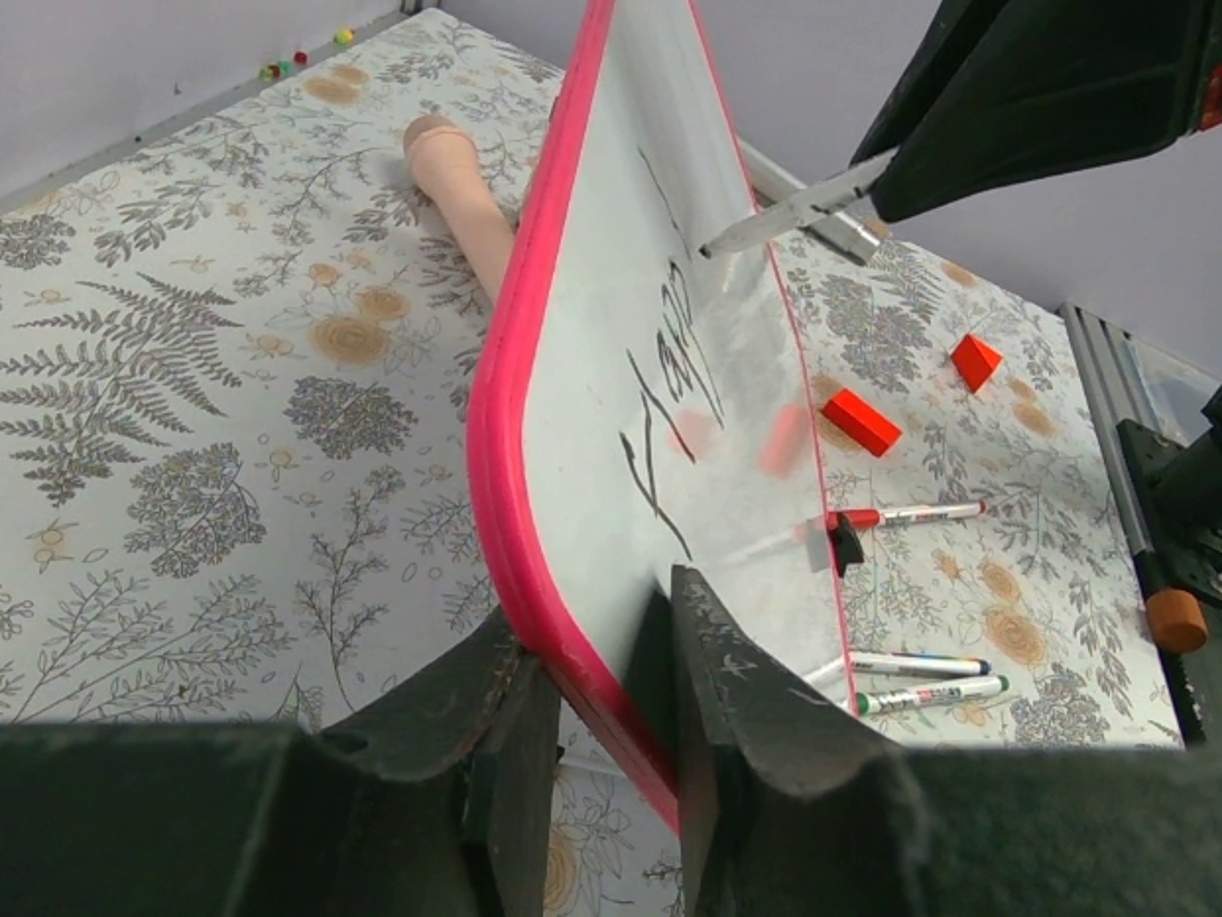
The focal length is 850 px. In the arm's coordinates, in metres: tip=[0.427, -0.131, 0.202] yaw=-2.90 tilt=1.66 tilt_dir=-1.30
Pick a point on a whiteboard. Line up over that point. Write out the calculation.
Whiteboard: pixel (646, 463)
Spot straight below the gripper: (611, 587)
Error right in the image: about 0.003 m
Error up in the image: about 0.021 m
Image right, in the arm's axes = (cos(yaw), sin(yaw)) = (cos(-2.90), sin(-2.90)) = (-0.971, -0.239)
Image up, in the arm's axes = (-sin(yaw), cos(yaw)) = (0.239, -0.971)
Move = error right * image right + error up * image up = 0.003 * (-0.971, -0.239) + 0.021 * (0.239, -0.971) = (0.002, -0.021) m
New position = tip + move = (0.427, -0.131) + (0.002, -0.021) = (0.429, -0.152) m
Distance to move = sqrt(0.002^2 + (-0.021)^2) = 0.021 m
Lined up before the move (within 0.02 m)? 0.021 >= 0.02, so no
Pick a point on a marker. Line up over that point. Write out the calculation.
Marker: pixel (965, 689)
Spot straight below the gripper: (611, 587)
Error right in the image: about 0.252 m
Error up in the image: about 0.141 m (as if seen from straight overhead; perspective puts the point's pixel below the landing spot)
Image right, in the arm's axes = (cos(yaw), sin(yaw)) = (cos(-2.90), sin(-2.90)) = (-0.971, -0.239)
Image up, in the arm's axes = (-sin(yaw), cos(yaw)) = (0.239, -0.971)
Move = error right * image right + error up * image up = 0.252 * (-0.971, -0.239) + 0.141 * (0.239, -0.971) = (-0.211, -0.197) m
New position = tip + move = (0.427, -0.131) + (-0.211, -0.197) = (0.216, -0.328) m
Distance to move = sqrt((-0.211)^2 + (-0.197)^2) = 0.289 m
Lined up before the move (within 0.02 m)? 0.289 >= 0.02, so no
